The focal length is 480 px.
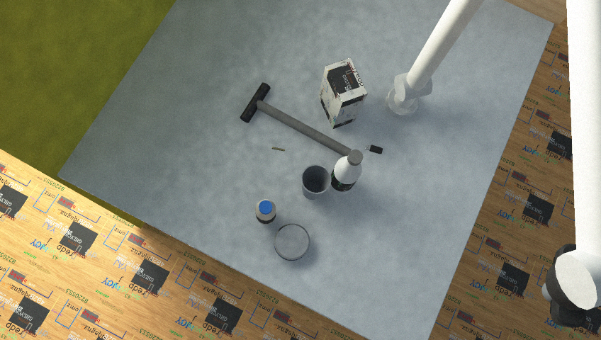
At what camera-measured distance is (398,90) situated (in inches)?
45.37

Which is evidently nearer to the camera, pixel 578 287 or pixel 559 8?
pixel 578 287

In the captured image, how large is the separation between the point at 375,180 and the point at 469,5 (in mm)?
511

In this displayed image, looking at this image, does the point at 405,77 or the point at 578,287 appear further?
the point at 405,77

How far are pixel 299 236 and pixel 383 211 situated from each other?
22.3cm

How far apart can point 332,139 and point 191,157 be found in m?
0.353

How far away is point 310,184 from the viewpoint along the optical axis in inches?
46.75

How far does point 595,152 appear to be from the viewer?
0.517 metres

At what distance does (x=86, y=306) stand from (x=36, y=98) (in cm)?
115.2

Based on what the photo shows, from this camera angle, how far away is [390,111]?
4.059 ft

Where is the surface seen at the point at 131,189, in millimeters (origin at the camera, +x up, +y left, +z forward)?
(-47, 410, 1161)

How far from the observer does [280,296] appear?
1.898m

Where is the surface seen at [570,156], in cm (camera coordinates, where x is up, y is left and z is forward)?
(6.2, -120.7, 213.6)

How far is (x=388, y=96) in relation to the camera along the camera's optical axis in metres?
1.233

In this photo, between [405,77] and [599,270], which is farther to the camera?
[405,77]

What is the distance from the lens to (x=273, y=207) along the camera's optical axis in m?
1.082

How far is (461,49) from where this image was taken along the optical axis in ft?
4.331
